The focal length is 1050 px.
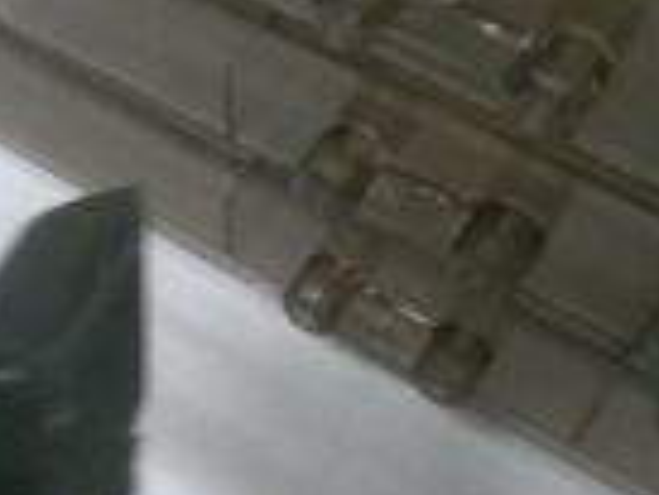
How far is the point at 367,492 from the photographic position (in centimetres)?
18.2

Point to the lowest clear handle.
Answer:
(392, 329)

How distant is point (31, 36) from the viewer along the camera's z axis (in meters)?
0.18

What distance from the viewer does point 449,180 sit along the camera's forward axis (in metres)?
0.15

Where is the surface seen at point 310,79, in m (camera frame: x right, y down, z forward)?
(-0.003, -0.024, 0.150)

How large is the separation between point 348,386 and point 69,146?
7.2cm

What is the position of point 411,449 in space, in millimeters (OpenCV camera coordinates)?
(14, 36, 187)

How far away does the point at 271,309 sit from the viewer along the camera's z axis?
20.0 centimetres

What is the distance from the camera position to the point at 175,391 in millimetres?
190

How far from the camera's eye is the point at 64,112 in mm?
195

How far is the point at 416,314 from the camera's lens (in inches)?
6.89

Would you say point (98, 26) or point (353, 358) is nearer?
point (98, 26)

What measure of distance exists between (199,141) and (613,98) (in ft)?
0.25

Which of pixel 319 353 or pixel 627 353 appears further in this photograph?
pixel 319 353

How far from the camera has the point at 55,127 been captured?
0.20m

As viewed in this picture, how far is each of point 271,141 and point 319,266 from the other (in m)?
0.03

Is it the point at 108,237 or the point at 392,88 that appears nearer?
the point at 108,237

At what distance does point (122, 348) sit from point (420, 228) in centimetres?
7.8
